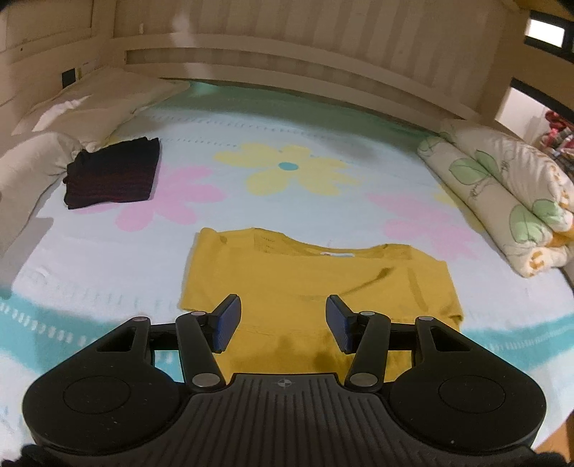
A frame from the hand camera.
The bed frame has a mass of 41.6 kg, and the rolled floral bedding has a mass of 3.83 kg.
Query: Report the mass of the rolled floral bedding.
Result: The rolled floral bedding has a mass of 3.83 kg.
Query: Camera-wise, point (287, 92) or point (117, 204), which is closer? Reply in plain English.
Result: Of point (287, 92) and point (117, 204), the shallower in depth is point (117, 204).
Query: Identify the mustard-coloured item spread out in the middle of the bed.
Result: It is a T-shirt.
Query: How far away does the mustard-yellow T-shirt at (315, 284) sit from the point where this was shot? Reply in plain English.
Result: Seen from the camera, the mustard-yellow T-shirt at (315, 284) lies at a depth of 0.369 m.
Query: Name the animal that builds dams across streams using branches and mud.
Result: The beaver builds dams across streams using branches and mud.
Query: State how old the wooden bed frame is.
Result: Can't tell from the photo
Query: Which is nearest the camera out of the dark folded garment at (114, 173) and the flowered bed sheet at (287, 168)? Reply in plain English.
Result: In the depth comparison of the dark folded garment at (114, 173) and the flowered bed sheet at (287, 168), the closer one is the dark folded garment.
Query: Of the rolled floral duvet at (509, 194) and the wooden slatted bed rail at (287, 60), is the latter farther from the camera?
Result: Yes.
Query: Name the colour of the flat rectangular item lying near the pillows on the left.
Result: Black
